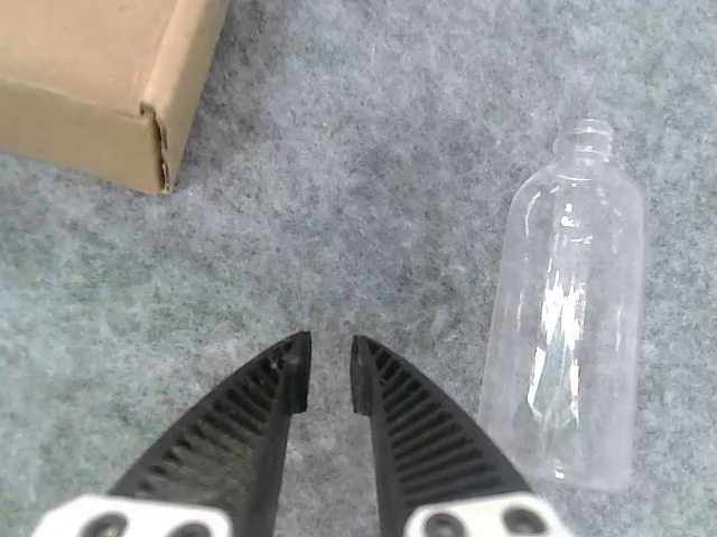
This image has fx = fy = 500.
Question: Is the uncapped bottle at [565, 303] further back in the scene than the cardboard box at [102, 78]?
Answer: yes

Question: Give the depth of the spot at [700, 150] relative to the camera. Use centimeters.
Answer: I'd say 21.8 centimeters.

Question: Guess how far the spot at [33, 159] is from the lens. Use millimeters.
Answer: Roughly 136 millimeters from the viewpoint.

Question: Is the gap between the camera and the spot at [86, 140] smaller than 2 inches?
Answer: no

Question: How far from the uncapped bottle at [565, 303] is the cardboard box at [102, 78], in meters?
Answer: They're about 0.155 meters apart.

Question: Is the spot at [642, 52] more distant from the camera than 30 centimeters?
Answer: no

